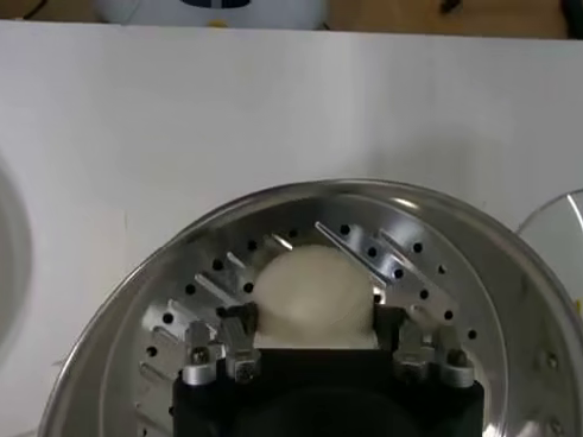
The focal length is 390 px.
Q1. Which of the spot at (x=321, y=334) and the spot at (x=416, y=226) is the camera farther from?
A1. The spot at (x=416, y=226)

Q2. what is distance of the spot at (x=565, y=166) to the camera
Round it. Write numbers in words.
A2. Forty-eight centimetres

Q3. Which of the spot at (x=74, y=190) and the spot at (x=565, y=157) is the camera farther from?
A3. The spot at (x=565, y=157)

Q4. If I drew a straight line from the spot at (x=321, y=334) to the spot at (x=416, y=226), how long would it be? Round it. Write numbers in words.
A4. Ten centimetres

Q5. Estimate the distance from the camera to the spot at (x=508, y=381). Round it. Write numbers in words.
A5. Twenty-eight centimetres

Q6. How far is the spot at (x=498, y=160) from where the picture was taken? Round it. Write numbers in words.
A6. Forty-six centimetres

